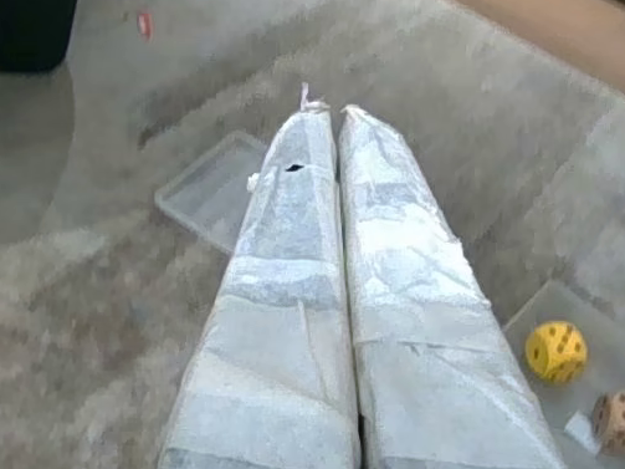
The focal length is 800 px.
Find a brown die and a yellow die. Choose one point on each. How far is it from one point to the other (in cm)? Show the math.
Brown die: pixel (623, 409), depth ≈ 85.0 cm
Yellow die: pixel (557, 345), depth ≈ 89.5 cm
Gap in the image plane ≈ 8.0 cm
Depth gap = 89.5 - 85.0 = 4.5 cm
Straight-line distance = √(gap in the image plane² + depth gap²) = √(8.0² + 4.5²) = 9.2 cm
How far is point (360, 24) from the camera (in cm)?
140.8
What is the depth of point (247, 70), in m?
1.256
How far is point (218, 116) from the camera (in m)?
1.165
